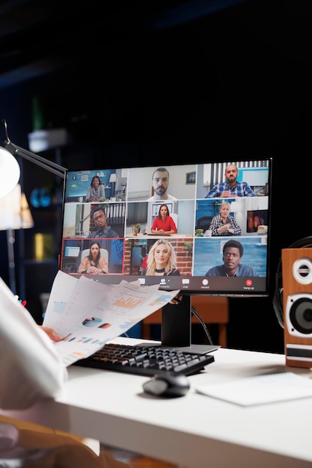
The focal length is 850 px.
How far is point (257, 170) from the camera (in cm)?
241.3
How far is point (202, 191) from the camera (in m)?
2.457
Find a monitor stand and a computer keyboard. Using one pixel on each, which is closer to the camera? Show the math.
Monitor stand: pixel (180, 327), depth ≈ 247.6 cm
Computer keyboard: pixel (145, 359), depth ≈ 214.4 cm
Compare the depths: 214.4 < 247.6
Answer: computer keyboard
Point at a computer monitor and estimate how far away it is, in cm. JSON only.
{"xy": [178, 241], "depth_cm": 245.8}
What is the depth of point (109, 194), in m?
2.584
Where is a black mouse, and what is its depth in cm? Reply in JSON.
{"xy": [167, 385], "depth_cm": 186.3}
